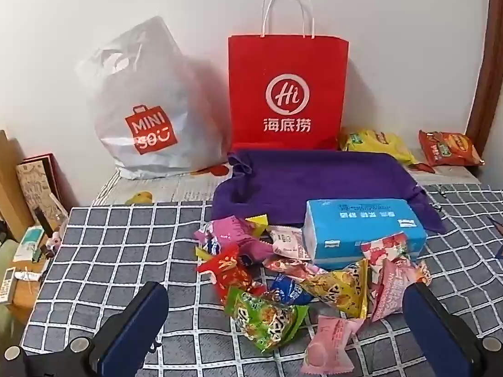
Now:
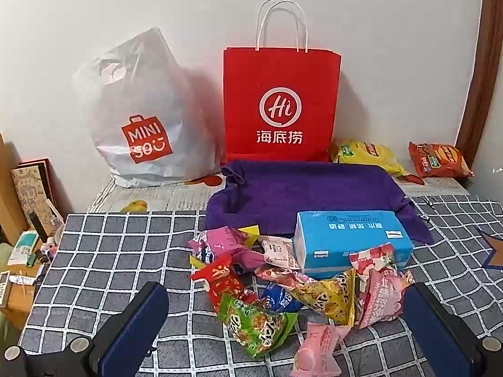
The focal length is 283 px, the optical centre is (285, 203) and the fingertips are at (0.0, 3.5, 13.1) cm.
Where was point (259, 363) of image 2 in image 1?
[268, 358]
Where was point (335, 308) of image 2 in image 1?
[347, 300]
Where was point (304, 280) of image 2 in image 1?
[315, 271]
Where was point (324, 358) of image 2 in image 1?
[336, 352]
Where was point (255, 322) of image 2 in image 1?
[263, 316]
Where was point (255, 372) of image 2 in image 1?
[264, 368]
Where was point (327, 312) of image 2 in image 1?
[338, 305]
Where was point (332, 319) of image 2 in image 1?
[344, 312]
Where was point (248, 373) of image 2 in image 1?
[257, 369]
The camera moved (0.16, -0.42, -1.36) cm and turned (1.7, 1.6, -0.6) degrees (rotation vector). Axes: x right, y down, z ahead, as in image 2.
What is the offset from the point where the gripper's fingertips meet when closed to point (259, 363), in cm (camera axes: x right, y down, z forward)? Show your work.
Match in image 1: (268, 358)
Lens distortion: too large to triangulate
Depth by eye ~ 25.9 cm
Right of the camera ~ -2.8 cm
Down from the camera ~ 16.5 cm
From the fingertips = (right, down, depth) - fingertips = (-2.8, 16.5, 25.9) - (0.0, 3.5, 13.1) = (-2.8, 13.0, 12.8) cm
Between the fingers? no
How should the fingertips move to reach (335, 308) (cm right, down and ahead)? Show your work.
Match in image 1: (347, 300)
Lens distortion: small
With the camera's turn undone = (347, 300) rotated by (-1.7, -1.6, 0.6) degrees = (338, 310)
Disparity in x = 338 - 335 = 3 px, too small to triangulate
Depth by eye ~ 29.7 cm
Right of the camera ~ 5.5 cm
Down from the camera ~ 11.7 cm
From the fingertips = (right, down, depth) - fingertips = (5.5, 11.7, 29.7) - (0.0, 3.5, 13.1) = (5.5, 8.2, 16.6) cm
Between the fingers? no
